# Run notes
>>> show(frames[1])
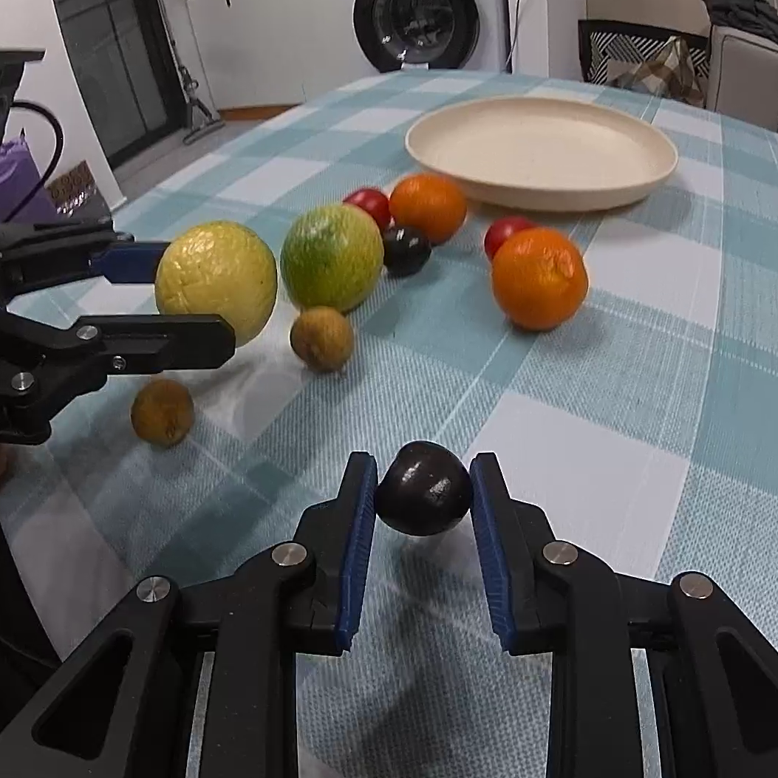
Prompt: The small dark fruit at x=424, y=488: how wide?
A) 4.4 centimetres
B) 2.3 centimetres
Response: B) 2.3 centimetres

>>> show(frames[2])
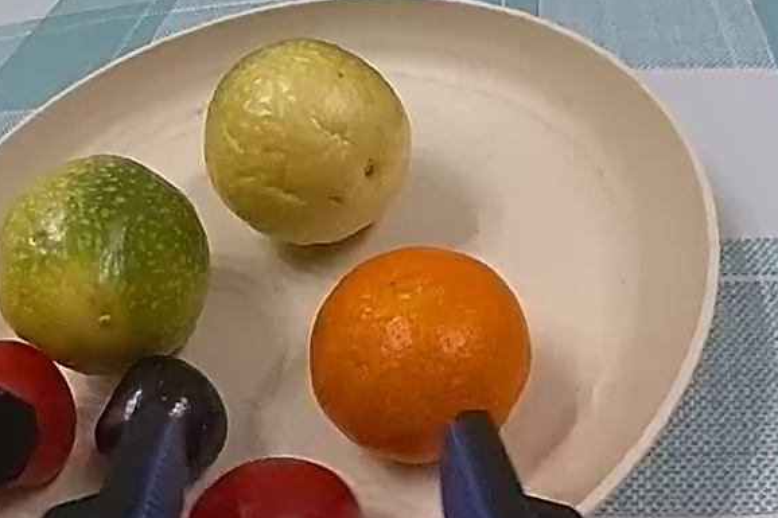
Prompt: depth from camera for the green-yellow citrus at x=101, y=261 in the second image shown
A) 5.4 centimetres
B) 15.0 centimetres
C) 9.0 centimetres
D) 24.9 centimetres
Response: B) 15.0 centimetres

